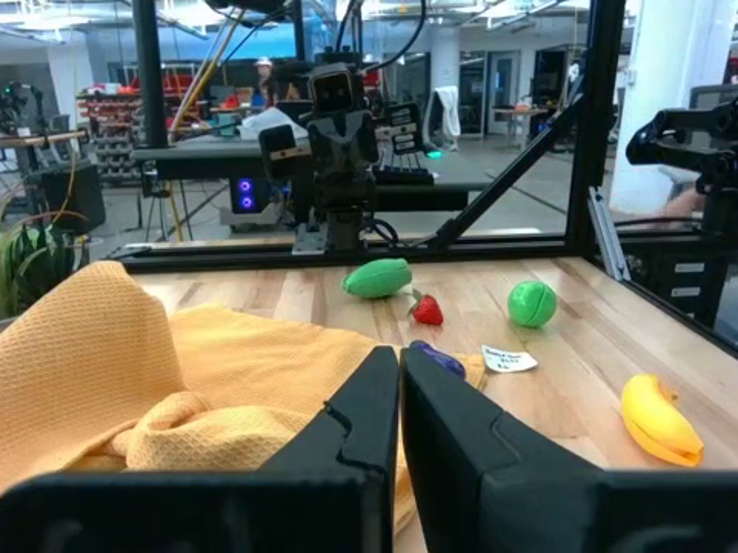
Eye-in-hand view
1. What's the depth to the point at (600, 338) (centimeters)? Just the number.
56.8
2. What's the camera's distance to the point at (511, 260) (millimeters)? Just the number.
839
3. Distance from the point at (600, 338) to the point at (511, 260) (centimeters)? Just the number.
29.0
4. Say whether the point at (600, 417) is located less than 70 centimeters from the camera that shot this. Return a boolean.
true
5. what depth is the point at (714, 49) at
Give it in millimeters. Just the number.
3337
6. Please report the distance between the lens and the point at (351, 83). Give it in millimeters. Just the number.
552
